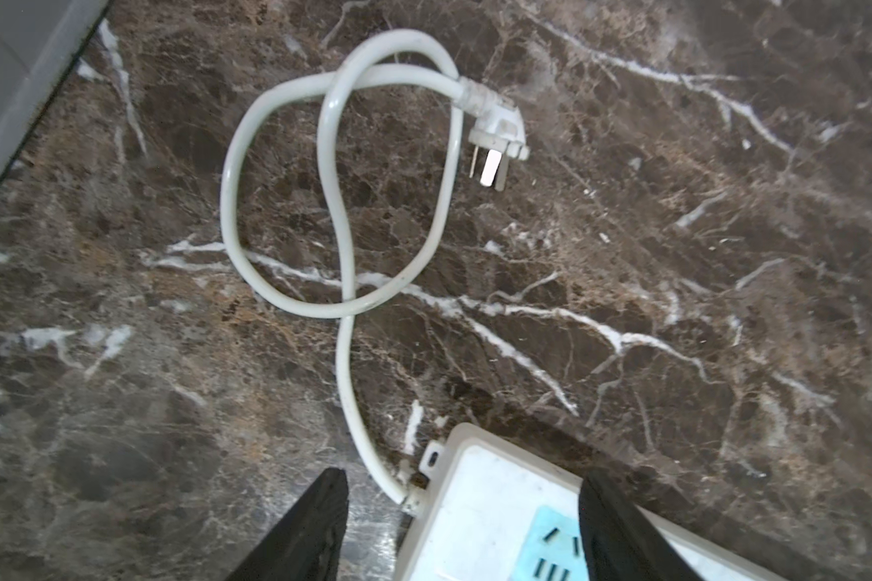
(1) In the gripper's frame, where vertically is the power strip at x=490, y=542 compared with the gripper's line of pointing (m)? Tell me briefly.
Solution: Around 0.070 meters down, I think.
(2) In the gripper's frame, where vertically is the plug at x=497, y=135 compared with the gripper's line of pointing (m)? Tell me briefly.
Solution: Around 0.080 meters up, I think.
(3) What distance along the pointing axis separates the jaws from the power strip at x=490, y=542 (m)? Tell me briefly.
Solution: Estimated 0.024 meters.
(4) left shift needed to align gripper with the power strip at x=490, y=542? Write 1 for yes and 0 for no.
Solution: 0
(5) In this picture, how far from the camera is the plug at x=497, y=135 (m)? Tell me briefly.
Solution: Around 0.165 meters.
